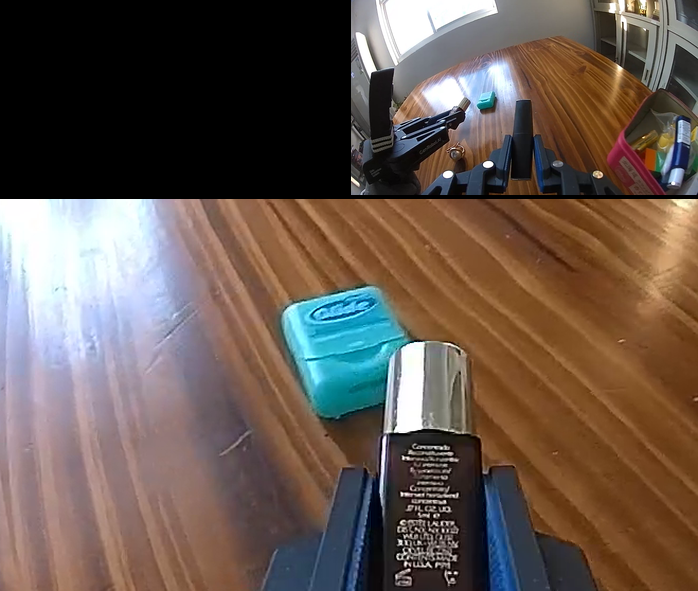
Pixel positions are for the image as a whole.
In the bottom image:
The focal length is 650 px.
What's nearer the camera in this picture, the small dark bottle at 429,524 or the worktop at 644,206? small dark bottle
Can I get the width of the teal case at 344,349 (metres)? 0.041
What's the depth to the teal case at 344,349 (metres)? 0.220
